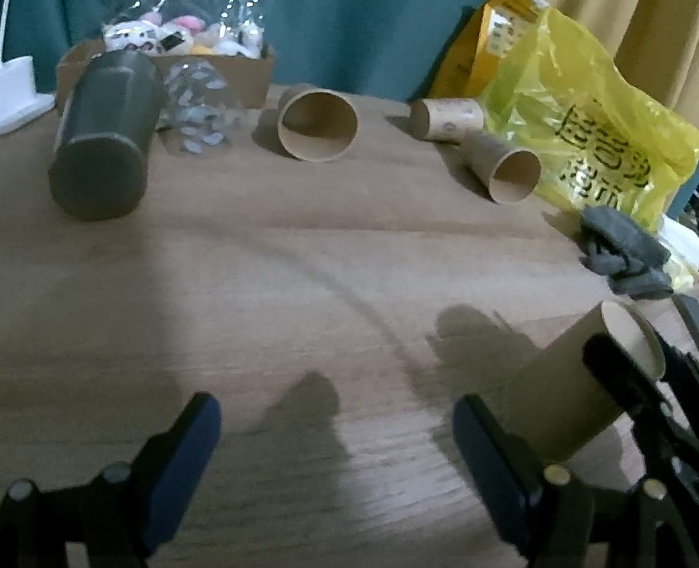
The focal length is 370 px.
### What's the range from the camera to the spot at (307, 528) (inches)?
about 5.0 in

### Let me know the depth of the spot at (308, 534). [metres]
about 0.125 m

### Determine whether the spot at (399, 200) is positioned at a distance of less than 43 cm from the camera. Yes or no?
yes

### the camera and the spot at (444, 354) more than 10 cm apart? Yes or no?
yes

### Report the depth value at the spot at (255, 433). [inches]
about 5.9 in

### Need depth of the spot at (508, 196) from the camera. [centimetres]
about 38.9 cm

